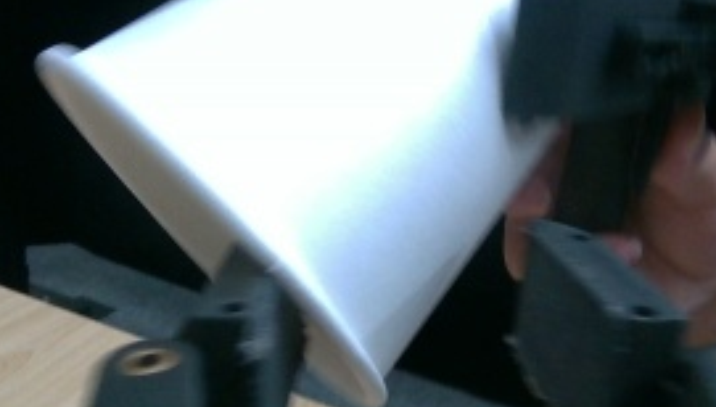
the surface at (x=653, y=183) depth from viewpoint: 0.19 metres
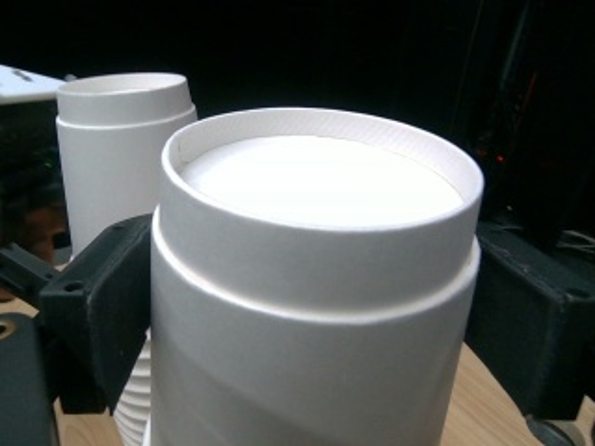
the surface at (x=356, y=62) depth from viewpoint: 1.58 metres
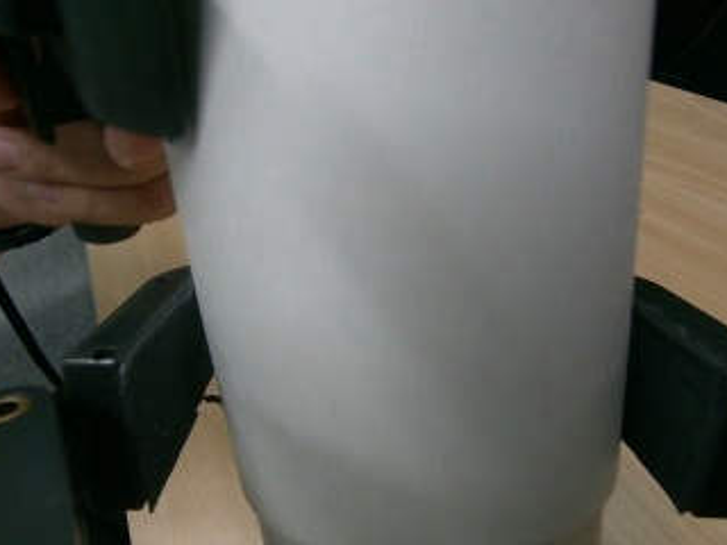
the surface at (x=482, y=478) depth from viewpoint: 0.06 metres
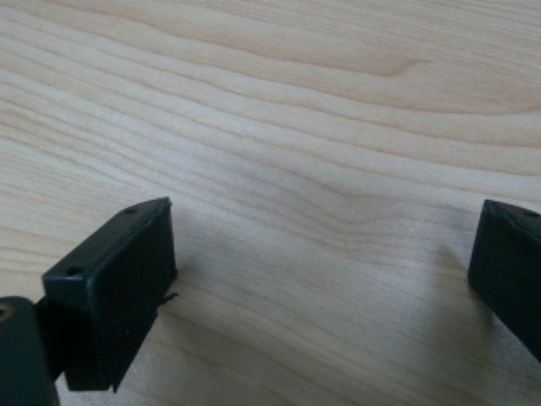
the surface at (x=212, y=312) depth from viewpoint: 0.10 metres
